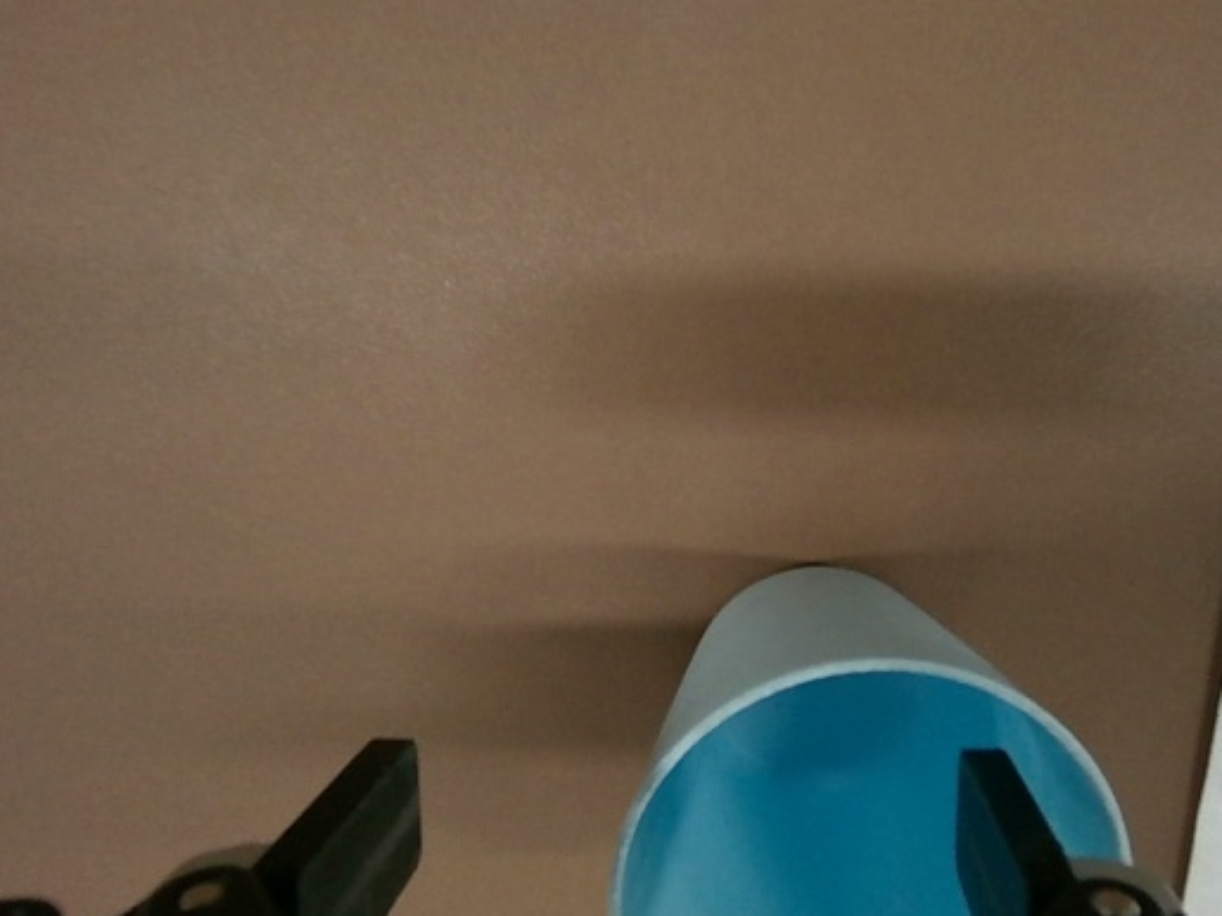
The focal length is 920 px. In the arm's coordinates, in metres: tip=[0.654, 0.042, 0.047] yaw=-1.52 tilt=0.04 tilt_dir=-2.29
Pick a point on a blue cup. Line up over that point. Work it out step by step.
Blue cup: at (867, 810)
Going straight down, the gripper lands at: (697, 686)
Error right in the picture ≈ 0.038 m
Error up in the picture ≈ -0.026 m
Picture right, in the arm's axes = (cos(yaw), sin(yaw)) = (cos(-1.52), sin(-1.52)) = (0.051, -0.999)
Picture up, in the arm's axes = (-sin(yaw), cos(yaw)) = (0.999, 0.051)
Move = error right × picture right + error up × picture up = 0.038 × (0.051, -0.999) + (-0.026) × (0.999, 0.051) = (-0.024, -0.039) m
Goal = tip + move = (0.654, 0.042) + (-0.024, -0.039) = (0.630, 0.003) m
Distance to move = √((-0.024)² + (-0.039)²) = 0.046 m
Lined up before the move (within 0.02 m)? 0.046 ≥ 0.02, so no
